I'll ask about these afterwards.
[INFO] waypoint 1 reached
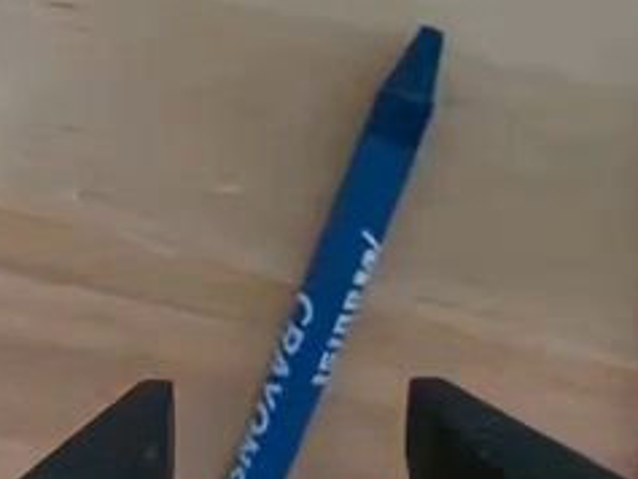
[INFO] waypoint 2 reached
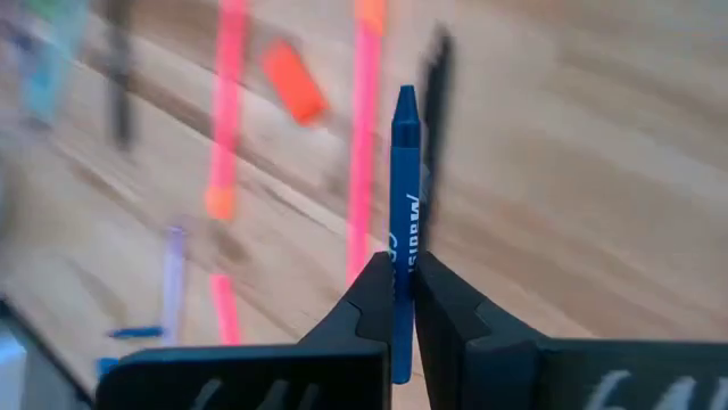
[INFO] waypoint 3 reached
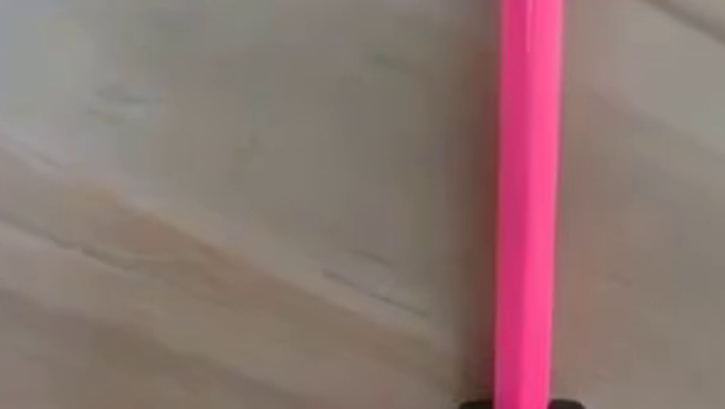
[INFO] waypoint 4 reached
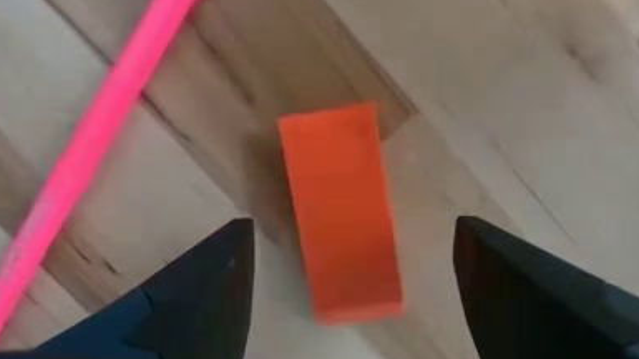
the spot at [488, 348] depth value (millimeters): 94
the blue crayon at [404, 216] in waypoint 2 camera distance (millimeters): 94
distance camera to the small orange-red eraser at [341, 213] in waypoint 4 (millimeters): 116
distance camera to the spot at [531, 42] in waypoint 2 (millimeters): 170
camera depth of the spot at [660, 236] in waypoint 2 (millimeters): 156
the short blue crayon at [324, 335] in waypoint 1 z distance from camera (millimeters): 123
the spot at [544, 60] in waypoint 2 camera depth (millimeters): 168
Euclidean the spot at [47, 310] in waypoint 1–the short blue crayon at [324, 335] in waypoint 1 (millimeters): 40
